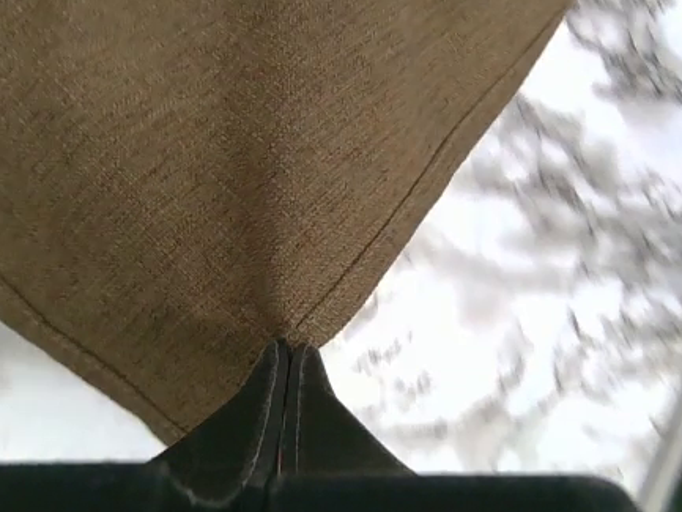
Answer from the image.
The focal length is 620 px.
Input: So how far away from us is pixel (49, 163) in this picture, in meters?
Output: 0.19 meters
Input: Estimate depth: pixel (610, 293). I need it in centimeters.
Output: 35 centimeters
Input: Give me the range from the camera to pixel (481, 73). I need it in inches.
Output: 10 inches
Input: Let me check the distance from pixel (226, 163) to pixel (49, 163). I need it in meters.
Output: 0.06 meters
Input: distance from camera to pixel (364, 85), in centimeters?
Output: 23 centimeters
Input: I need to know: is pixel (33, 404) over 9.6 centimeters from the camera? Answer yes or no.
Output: Yes
